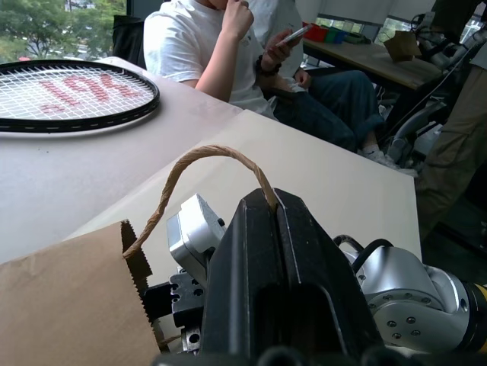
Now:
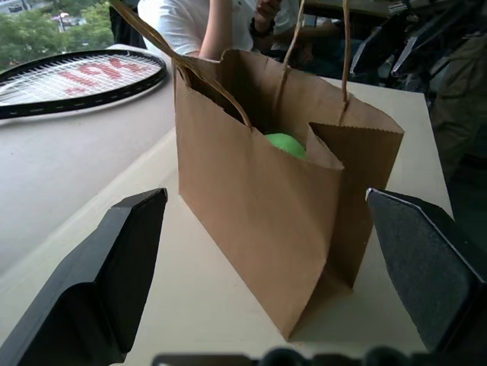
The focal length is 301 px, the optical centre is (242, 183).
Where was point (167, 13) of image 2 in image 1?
[174, 35]
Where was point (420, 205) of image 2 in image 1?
on the gripper
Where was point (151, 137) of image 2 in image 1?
[124, 183]
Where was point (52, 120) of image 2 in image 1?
[16, 141]
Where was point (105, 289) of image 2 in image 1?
on the gripper
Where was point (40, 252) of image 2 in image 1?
out of view
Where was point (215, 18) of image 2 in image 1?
[221, 51]
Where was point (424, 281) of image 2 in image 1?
on the gripper
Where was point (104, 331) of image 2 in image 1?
on the gripper
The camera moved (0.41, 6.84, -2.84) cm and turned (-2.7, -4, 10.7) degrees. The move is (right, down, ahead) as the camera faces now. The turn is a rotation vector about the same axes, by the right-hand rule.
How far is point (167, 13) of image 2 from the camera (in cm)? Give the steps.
Same point in image 1: (174, 35)
Lens distortion: small
Without the rotation = (174, 35) rotated by (2.7, 4, -10.7) degrees = (167, 33)
Disparity in y = 33 − 13 = 20 px
Pixels from centre = 33 − 183 = -150 px
Depth = (focal length × move down − pixels from centre × move ahead) / disparity = (301 × 6.84 − (-150) × (-2.84)) / 20 = (2058.84 − 426) / 20 = 1632.84 / 20 = 81.6 cm
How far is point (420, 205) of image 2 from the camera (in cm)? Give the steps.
Same point in image 1: it moves with the camera, so can't triangulate
Estimated depth ≈ 7.8 cm
